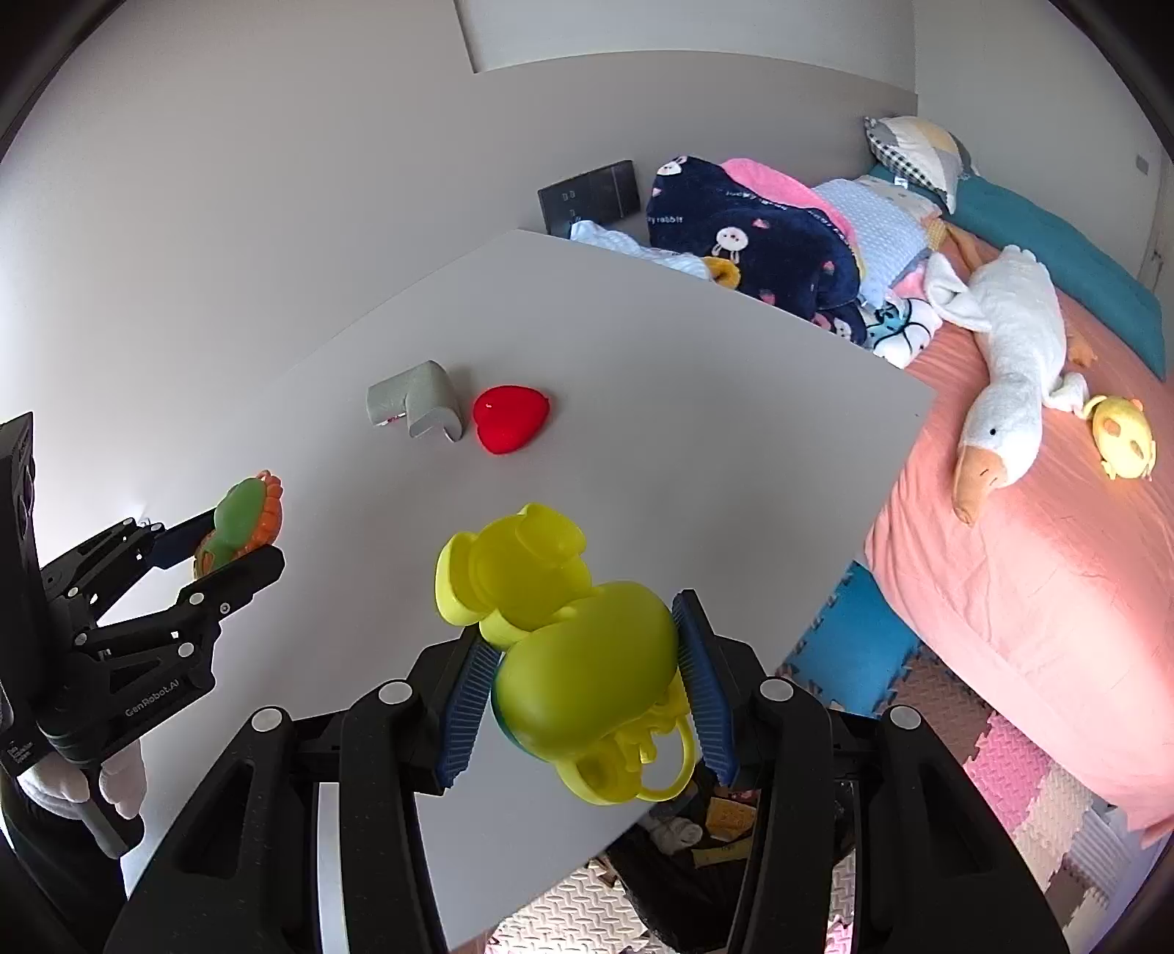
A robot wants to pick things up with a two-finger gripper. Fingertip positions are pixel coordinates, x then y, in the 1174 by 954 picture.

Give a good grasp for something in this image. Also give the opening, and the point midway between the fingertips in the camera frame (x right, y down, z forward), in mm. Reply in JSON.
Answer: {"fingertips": [[475, 481], [536, 383]], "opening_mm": 82, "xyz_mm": [-48, -40, 272]}

